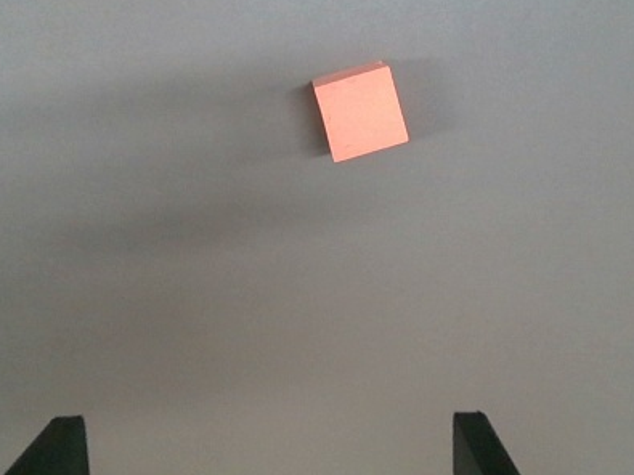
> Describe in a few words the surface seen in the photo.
A plain, smooth grey surface
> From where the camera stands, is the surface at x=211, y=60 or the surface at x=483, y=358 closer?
Out of the surface at x=211, y=60 and the surface at x=483, y=358, closest to the camera is the surface at x=211, y=60.
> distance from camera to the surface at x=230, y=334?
Seen from the camera, the surface at x=230, y=334 lies at a depth of 59.1 centimetres.
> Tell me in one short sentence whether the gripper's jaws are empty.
Yes, there is nothing between the gripper's jaws.
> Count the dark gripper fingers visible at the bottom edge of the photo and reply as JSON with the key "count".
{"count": 2}
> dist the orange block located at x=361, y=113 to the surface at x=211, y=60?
A straight line from the orange block located at x=361, y=113 to the surface at x=211, y=60 would be 13.8 centimetres long.
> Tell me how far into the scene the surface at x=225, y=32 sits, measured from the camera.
Looking through the camera, the surface at x=225, y=32 is about 49.3 centimetres away.
